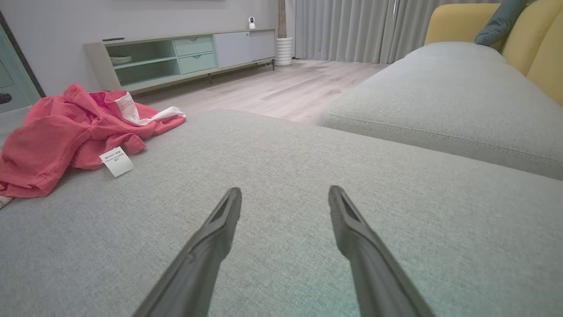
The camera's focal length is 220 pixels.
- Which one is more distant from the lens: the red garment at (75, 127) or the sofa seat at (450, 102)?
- The sofa seat.
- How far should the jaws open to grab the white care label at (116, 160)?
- 2.4 cm.
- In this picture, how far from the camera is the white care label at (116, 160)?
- 25.8 cm.
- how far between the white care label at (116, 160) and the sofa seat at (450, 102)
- 62.4 cm.
